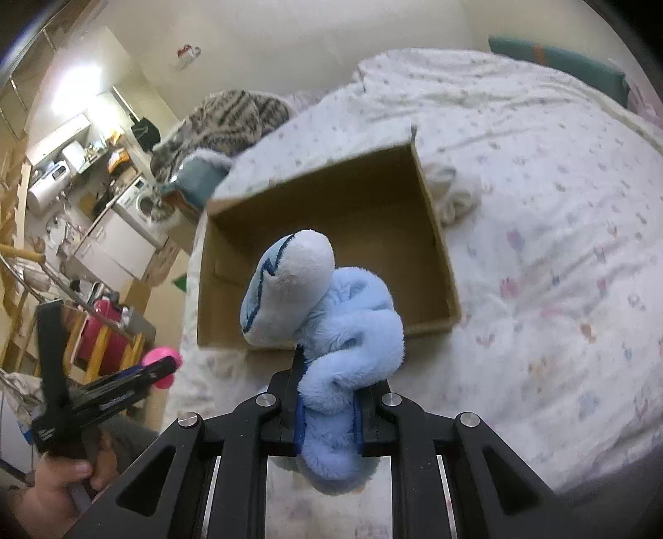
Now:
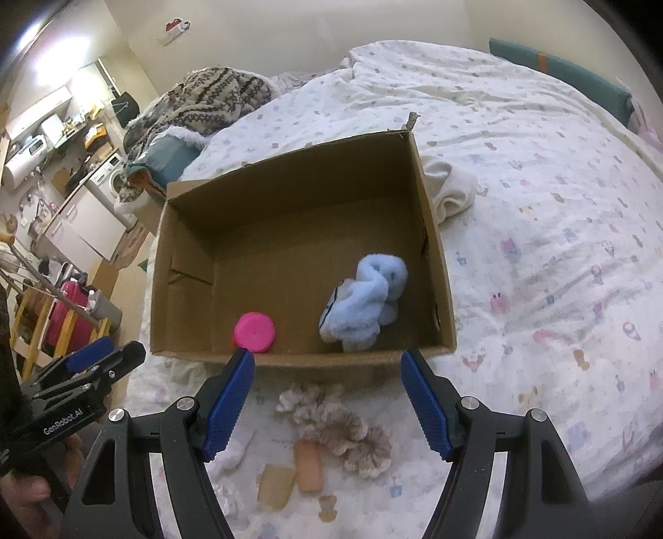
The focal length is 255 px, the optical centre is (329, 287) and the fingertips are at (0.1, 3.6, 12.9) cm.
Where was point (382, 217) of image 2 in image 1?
[398, 221]
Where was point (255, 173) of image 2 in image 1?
[282, 189]
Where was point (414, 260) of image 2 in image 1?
[428, 254]
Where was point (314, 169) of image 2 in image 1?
[337, 182]
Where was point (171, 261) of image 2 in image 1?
[215, 266]
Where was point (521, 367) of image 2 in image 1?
[530, 341]
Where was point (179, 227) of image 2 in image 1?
[219, 238]
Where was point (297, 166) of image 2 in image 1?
[319, 181]
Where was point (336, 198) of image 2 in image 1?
[357, 207]
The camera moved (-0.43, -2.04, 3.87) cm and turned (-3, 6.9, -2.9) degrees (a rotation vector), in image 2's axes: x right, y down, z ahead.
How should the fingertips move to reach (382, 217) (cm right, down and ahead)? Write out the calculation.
Same point in image 1: (398, 221)
Lens distortion: too large to triangulate
Depth ≈ 27.6 cm
Right of the camera ≈ 6.0 cm
Down from the camera ≈ -7.8 cm
From the fingertips = (right, down, depth) − fingertips = (6.0, -7.8, 27.6) − (0.1, 3.6, 12.9) = (5.9, -11.4, 14.7) cm
Would closing now pinch that exact spot? no
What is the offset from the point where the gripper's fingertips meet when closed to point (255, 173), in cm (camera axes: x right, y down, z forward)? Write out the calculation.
Same point in image 1: (282, 189)
Lens distortion: too large to triangulate
Depth ≈ 22.8 cm
Right of the camera ≈ -7.3 cm
Down from the camera ≈ -11.4 cm
From the fingertips = (right, down, depth) − fingertips = (-7.3, -11.4, 22.8) − (0.1, 3.6, 12.9) = (-7.4, -15.0, 9.9) cm
Would closing now pinch that exact spot? no
